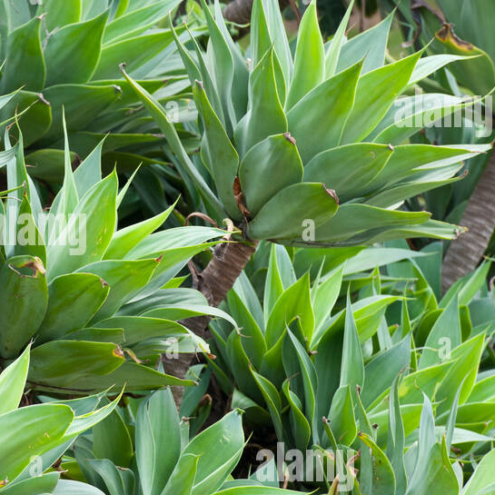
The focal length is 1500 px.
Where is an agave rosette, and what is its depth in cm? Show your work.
Pixel: (307, 134)
Edge pixels: (130, 81), (451, 180)
Apparent size = √((451 - 130)² + (180 - 81)²) = 336 px
Real size ≈ 73.5 cm
Distance = focal length · real size / apparent size = 1500 · 73.5 / 336 = 328.1 cm
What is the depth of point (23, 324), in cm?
307.3
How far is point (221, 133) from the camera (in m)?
3.284
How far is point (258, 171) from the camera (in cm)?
325.0
